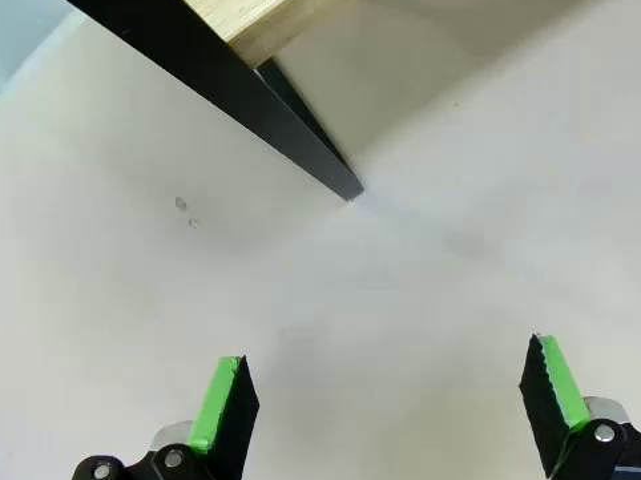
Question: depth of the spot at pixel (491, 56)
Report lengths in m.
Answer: 0.234 meters, roughly.

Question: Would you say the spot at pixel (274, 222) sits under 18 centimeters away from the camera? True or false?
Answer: False

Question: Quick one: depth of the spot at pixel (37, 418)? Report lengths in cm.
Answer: Somewhere near 28.2 centimeters.

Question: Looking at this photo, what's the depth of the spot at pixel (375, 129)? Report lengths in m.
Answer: The depth is 0.245 meters.

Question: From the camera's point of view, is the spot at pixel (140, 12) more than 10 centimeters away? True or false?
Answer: False

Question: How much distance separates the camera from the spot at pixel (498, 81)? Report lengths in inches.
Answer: Looks like 9.2 inches.

